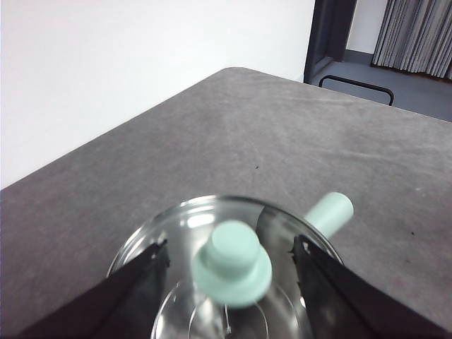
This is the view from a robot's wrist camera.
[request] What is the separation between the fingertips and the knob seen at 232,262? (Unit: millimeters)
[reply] About 60 mm
